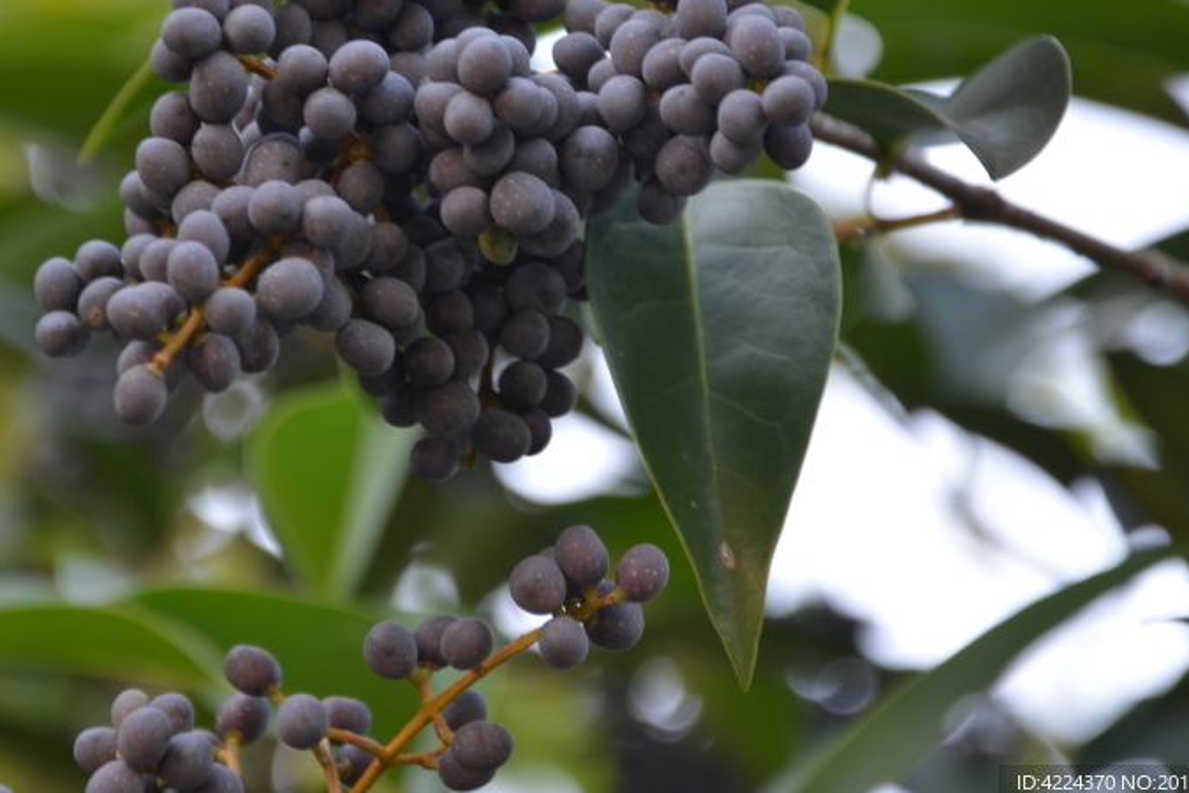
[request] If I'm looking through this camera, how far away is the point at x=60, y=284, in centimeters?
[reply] It's about 28 centimeters away.
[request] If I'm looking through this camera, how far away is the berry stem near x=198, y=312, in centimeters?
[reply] It's about 26 centimeters away.
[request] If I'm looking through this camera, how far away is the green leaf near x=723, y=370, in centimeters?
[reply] It's about 29 centimeters away.
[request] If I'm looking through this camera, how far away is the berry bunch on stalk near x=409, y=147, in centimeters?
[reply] It's about 27 centimeters away.
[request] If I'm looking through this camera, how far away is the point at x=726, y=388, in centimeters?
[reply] It's about 29 centimeters away.
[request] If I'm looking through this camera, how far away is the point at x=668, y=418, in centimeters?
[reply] It's about 28 centimeters away.
